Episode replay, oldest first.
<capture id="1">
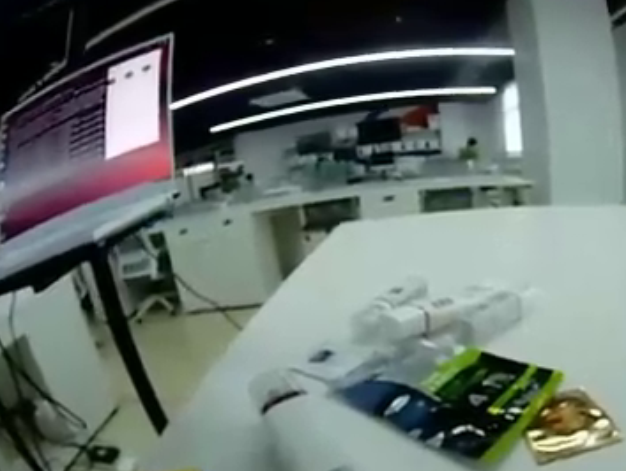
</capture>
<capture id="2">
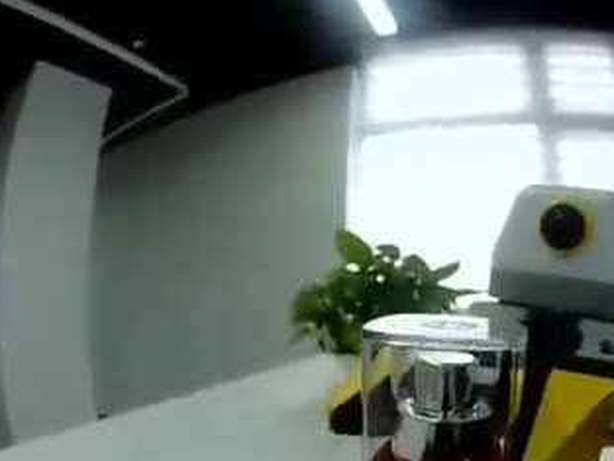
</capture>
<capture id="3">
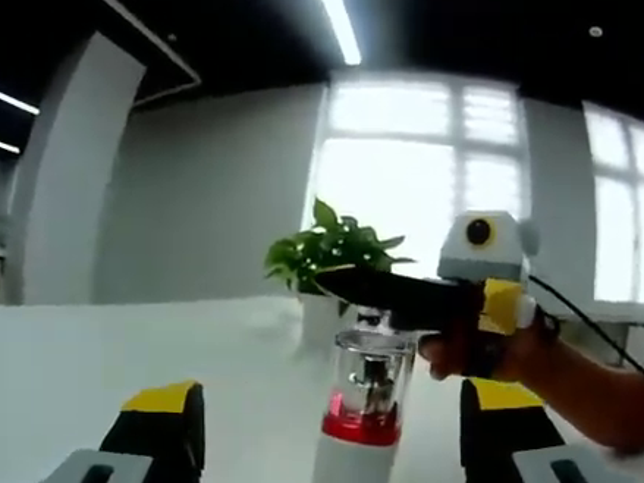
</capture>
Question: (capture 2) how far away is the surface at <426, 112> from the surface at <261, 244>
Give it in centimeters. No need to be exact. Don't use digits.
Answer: One hundred thirty-one centimetres.

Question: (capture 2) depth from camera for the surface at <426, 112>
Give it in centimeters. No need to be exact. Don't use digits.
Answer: Two hundred forty-six centimetres.

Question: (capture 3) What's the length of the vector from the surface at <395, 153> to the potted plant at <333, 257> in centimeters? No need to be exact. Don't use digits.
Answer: One hundred eighty-four centimetres.

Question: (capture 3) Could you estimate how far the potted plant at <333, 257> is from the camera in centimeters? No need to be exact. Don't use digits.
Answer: Seventy-eight centimetres.

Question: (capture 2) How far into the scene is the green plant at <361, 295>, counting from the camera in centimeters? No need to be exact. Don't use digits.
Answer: Eighty centimetres.

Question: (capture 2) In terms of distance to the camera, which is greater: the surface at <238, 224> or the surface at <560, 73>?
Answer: The surface at <238, 224>.

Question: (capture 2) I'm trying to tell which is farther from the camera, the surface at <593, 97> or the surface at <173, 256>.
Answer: The surface at <173, 256>.

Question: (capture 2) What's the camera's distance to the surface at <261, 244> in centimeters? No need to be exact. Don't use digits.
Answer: Two hundred seventy-one centimetres.

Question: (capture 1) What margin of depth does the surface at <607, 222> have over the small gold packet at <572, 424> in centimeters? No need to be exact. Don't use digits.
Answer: Fifty-five centimetres.

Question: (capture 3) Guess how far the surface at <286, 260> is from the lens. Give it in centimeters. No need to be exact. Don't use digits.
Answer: Eighty-four centimetres.

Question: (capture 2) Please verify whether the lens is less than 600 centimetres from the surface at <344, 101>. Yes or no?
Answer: Yes.

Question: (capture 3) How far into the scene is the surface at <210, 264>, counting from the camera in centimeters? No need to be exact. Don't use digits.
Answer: Two hundred fifty-six centimetres.

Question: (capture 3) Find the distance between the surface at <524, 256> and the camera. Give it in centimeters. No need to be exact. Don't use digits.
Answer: Twenty-two centimetres.

